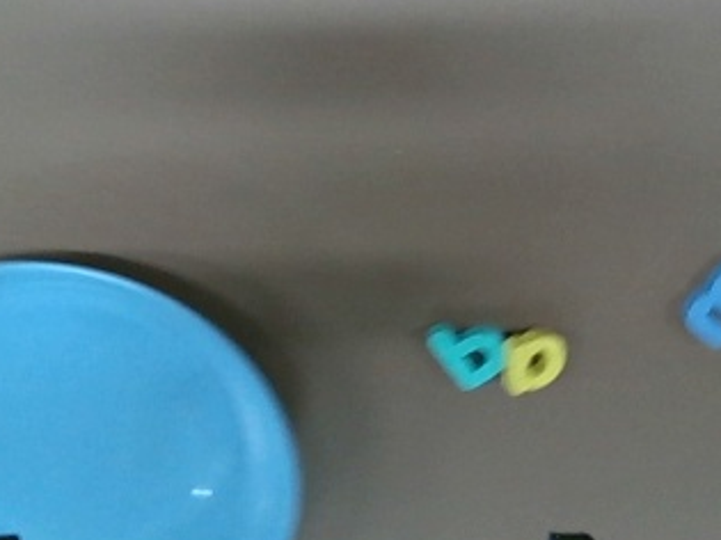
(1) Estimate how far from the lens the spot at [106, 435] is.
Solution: In camera coordinates, the spot at [106, 435] has a depth of 38.3 cm.
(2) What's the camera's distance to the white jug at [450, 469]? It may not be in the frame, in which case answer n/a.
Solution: n/a
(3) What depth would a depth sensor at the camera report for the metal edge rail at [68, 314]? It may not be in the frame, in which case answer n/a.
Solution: n/a
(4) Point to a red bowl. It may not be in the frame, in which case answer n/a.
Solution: n/a
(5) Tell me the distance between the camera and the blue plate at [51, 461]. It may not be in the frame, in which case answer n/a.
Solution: In this image, the depth of the blue plate at [51, 461] is roughly 38.7 cm.
